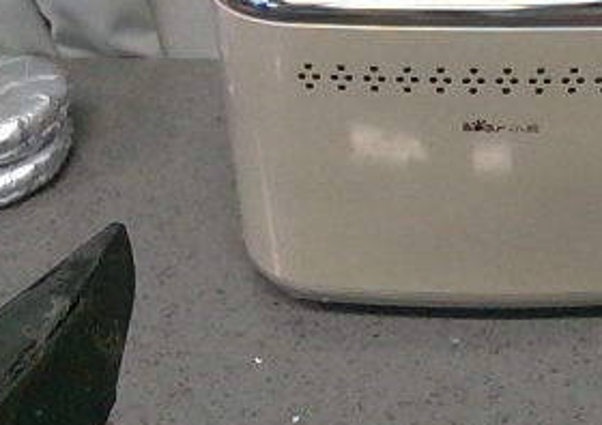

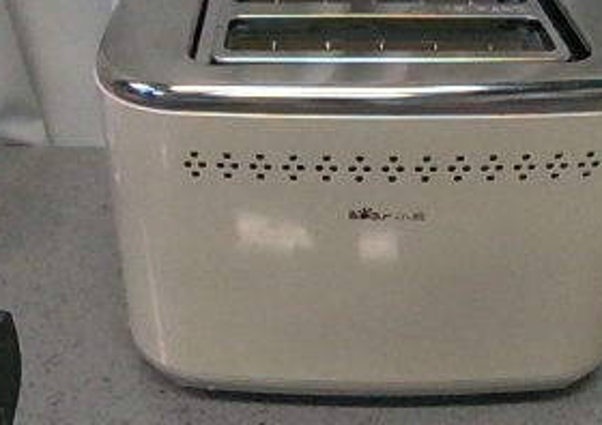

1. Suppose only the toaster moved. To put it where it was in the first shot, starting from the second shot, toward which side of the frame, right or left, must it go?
Right
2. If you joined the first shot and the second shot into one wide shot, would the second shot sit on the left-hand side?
No
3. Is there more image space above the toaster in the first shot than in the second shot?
No
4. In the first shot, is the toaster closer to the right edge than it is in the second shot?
Yes
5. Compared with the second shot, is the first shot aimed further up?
No
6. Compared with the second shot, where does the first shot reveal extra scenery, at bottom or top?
Bottom
